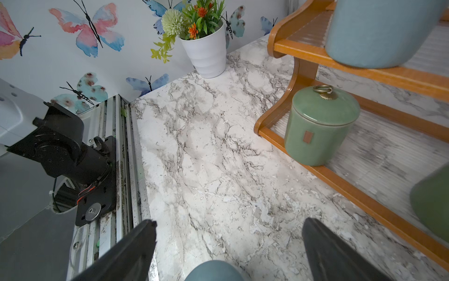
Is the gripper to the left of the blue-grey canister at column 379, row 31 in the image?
Yep.
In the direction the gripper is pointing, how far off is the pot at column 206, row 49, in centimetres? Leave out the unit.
40.1
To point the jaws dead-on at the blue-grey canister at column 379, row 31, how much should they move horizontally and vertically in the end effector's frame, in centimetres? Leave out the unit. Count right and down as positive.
12.3, -10.4
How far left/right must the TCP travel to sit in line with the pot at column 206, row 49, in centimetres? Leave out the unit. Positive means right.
-5.4
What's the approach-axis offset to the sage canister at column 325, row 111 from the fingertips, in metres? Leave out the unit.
0.120
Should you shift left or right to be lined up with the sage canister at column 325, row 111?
right
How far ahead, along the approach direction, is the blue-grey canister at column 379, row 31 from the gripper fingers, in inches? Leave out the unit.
3.5
